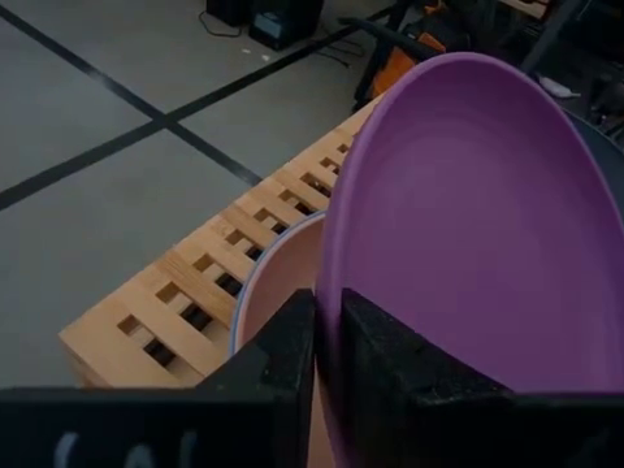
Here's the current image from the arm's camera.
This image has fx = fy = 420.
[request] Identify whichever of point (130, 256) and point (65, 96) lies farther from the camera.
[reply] point (65, 96)
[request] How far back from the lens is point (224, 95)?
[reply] roughly 2.00 m
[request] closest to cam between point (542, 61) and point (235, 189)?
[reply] point (235, 189)
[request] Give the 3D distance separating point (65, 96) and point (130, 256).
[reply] roughly 0.88 m
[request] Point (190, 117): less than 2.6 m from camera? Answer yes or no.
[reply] yes
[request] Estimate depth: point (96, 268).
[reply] roughly 1.21 m
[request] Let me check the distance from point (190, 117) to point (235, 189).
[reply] roughly 0.47 m
